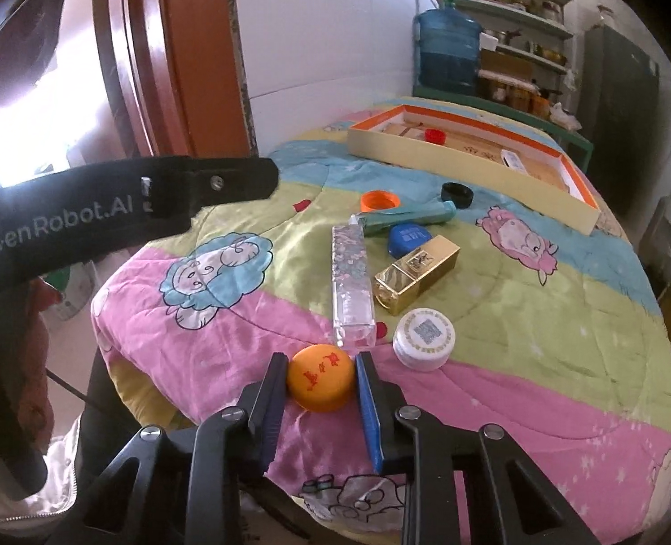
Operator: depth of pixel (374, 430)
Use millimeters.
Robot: 72 millimeters
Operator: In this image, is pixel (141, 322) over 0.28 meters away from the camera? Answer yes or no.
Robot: no
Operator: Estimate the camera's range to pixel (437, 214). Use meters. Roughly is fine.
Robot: 0.19 meters
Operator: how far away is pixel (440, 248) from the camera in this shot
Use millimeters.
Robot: 158 millimeters
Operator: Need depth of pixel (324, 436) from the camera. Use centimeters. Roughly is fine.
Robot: 10 centimeters
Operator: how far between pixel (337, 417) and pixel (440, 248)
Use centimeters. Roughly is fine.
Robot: 11 centimeters
